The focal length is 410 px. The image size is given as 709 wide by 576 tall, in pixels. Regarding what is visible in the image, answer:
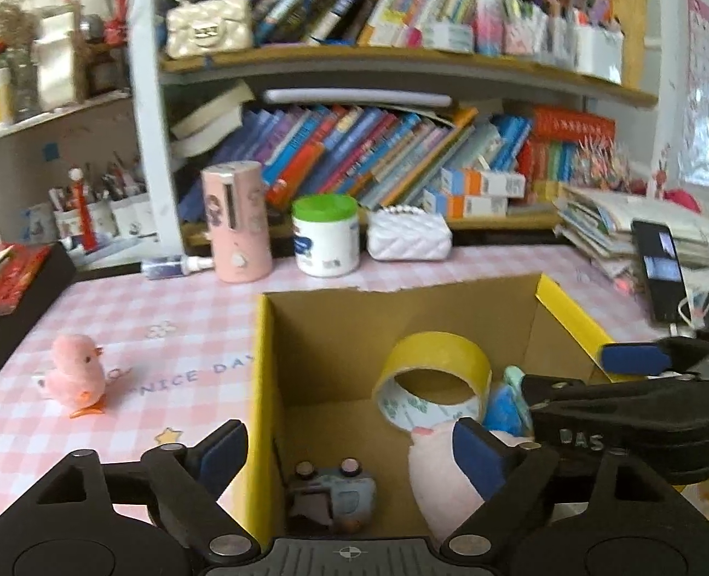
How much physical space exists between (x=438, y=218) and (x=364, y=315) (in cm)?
35.6

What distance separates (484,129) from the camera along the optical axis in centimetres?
69.4

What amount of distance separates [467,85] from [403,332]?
59.9 cm

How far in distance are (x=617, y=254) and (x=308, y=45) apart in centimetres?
55.9

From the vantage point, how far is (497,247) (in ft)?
2.246

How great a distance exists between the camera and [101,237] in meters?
0.725

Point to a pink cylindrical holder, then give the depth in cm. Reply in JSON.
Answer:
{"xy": [236, 220], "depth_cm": 52.6}

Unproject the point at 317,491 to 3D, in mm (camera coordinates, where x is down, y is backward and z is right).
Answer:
(129, -236, -23)

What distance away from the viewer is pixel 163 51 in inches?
19.39

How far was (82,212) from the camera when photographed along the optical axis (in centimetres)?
55.1

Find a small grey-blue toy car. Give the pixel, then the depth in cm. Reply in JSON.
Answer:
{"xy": [334, 497], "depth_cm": 23.3}

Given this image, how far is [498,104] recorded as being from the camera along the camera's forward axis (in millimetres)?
744

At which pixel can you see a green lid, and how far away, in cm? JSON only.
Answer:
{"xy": [325, 207], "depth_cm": 55.6}

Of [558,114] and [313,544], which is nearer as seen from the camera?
[313,544]

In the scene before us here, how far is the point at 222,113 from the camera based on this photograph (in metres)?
0.587

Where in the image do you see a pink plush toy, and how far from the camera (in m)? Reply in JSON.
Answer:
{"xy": [433, 486], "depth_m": 0.221}

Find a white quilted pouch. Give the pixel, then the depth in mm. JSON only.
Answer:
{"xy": [408, 234], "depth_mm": 598}

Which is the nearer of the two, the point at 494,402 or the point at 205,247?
the point at 494,402

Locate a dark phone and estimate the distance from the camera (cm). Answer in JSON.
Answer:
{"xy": [660, 270], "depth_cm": 46.2}

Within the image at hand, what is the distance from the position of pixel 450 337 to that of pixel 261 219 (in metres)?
0.347

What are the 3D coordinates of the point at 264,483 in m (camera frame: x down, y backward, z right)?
(0.089, -0.169, -0.041)

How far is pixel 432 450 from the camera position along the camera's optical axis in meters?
0.241

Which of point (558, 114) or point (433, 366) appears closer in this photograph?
point (433, 366)
